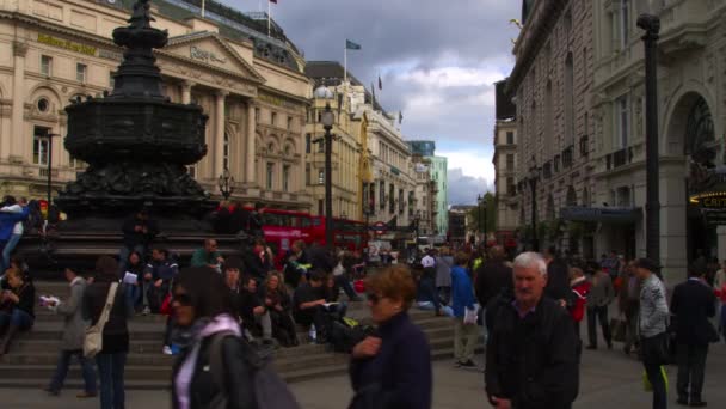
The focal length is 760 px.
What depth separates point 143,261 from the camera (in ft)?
42.5

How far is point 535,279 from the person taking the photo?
4.45 metres

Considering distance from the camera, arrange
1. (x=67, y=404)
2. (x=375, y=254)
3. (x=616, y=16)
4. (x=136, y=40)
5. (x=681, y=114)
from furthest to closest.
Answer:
(x=375, y=254) → (x=616, y=16) → (x=681, y=114) → (x=136, y=40) → (x=67, y=404)

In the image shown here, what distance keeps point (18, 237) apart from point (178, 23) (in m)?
50.9

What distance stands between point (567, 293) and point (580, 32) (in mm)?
31242

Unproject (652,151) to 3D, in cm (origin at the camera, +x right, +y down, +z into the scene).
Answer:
(453, -83, 1195)

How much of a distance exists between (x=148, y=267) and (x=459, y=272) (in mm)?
5078

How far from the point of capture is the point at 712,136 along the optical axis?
982 inches

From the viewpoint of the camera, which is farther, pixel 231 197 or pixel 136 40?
pixel 231 197

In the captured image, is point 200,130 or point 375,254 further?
point 375,254

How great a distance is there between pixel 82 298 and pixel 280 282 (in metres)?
4.35

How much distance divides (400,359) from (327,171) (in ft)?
57.8

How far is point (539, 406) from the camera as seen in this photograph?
4.21 meters

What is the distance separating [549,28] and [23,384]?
45892 mm

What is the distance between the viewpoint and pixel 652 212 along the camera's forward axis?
11.9 m

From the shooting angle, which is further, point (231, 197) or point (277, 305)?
point (231, 197)

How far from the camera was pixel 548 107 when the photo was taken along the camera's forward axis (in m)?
53.4

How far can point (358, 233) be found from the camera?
171 feet

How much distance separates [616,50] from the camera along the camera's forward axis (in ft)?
106

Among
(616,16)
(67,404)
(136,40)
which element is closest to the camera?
(67,404)

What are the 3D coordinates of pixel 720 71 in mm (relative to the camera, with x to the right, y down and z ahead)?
(10781, -4014, 23031)

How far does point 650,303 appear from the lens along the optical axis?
864 centimetres

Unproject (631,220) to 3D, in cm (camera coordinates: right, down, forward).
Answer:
(1077, 65, 3070)
